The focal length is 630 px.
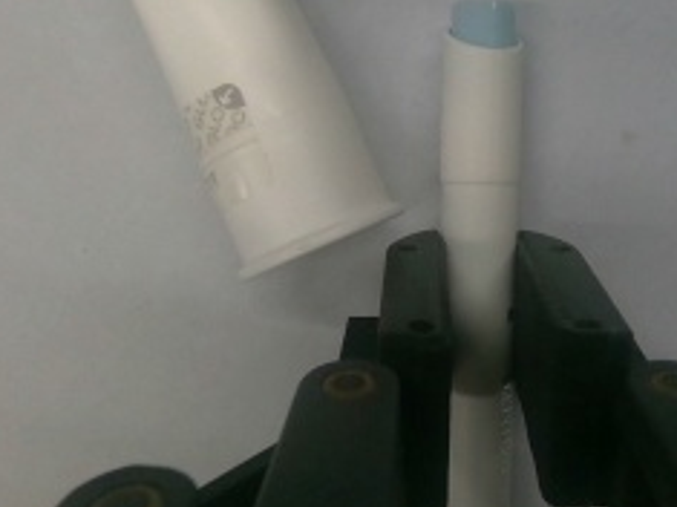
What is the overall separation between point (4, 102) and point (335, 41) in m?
0.059

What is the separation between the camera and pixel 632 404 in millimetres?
62

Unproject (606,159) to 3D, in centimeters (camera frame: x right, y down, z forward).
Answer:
(4.6, -1.6, 10.2)

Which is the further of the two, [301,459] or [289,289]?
[289,289]

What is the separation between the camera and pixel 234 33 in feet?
0.280

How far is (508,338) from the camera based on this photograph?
3.43 inches

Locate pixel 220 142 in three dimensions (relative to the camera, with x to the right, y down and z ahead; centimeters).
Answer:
(-1.6, -1.5, 8.7)

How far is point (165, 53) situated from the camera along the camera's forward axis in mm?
89

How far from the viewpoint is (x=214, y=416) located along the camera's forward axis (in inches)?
4.64

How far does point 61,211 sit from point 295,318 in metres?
0.045

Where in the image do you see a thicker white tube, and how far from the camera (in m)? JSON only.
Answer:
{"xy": [237, 87], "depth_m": 0.085}

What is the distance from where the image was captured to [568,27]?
100 mm

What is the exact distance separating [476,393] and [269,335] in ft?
0.137

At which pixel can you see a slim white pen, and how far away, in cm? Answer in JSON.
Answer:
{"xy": [479, 133], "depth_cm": 8.7}

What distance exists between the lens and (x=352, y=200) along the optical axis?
0.281ft

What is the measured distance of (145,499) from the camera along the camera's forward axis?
0.056 meters

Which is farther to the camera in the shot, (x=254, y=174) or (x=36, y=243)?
(x=36, y=243)

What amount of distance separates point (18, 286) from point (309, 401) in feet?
0.259

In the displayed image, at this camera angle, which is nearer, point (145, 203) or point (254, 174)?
point (254, 174)
